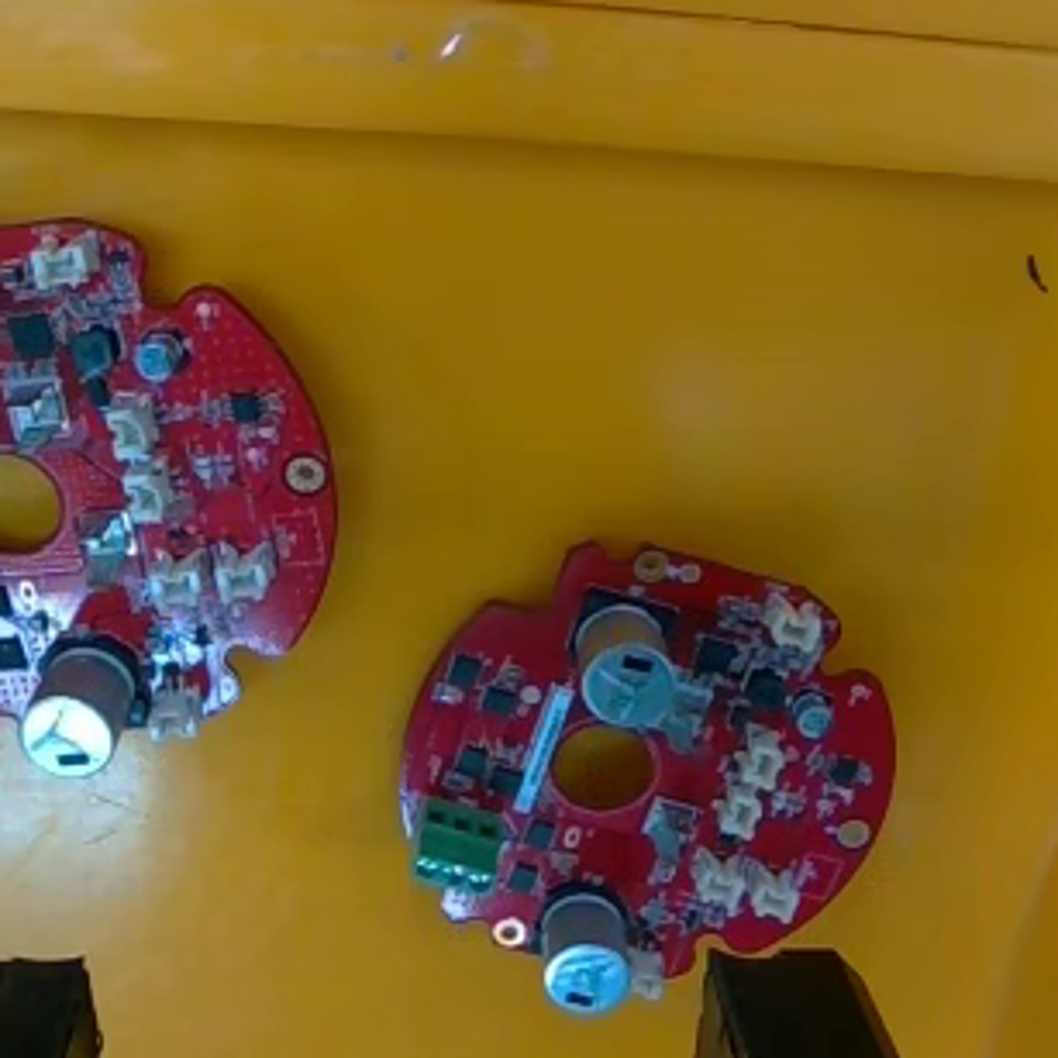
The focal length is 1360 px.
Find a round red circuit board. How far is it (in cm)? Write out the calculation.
Location: (759, 787)
Edges: (424, 688), (871, 841)
Apparent size = √((871 − 424)² + (841 − 688)²) = 472 px
True size ≈ 9.1 cm
Depth = focal length × true size / apparent size = 1360 × 9.1 / 472 = 26.2 cm
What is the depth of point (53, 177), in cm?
21.2
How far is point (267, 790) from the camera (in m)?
0.26
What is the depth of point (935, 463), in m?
0.25
